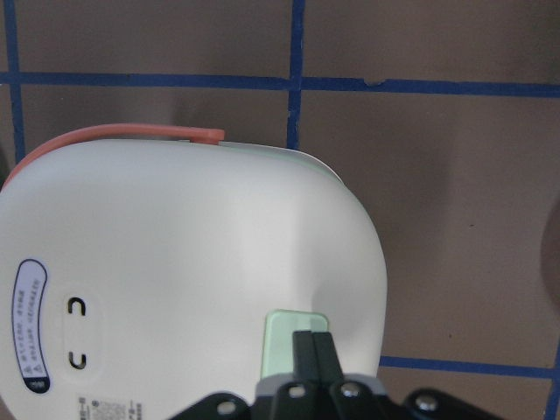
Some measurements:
Is the spot at (74, 334) located more distant from the camera compared to the spot at (317, 397)?
(A) Yes
(B) No
(A)
Compare the depth of the spot at (378, 295) and the spot at (302, 16); which is closer to the camera?
(A) the spot at (302, 16)
(B) the spot at (378, 295)
(B)
Let me know the depth of the button at (284, 326).
(A) 166 mm
(B) 103 mm
(C) 64 mm
(A)
depth from camera for the spot at (13, 126)
(A) 530 mm
(B) 351 mm
(C) 233 mm
(D) 798 mm
(B)
The spot at (321, 15) or the spot at (140, 363): which one is farther away from the camera?
(A) the spot at (321, 15)
(B) the spot at (140, 363)
(A)
In the actual world, the spot at (74, 334) is how far from the spot at (13, 126)?
(A) 75 mm
(B) 260 mm
(C) 40 mm
(D) 140 mm
(B)
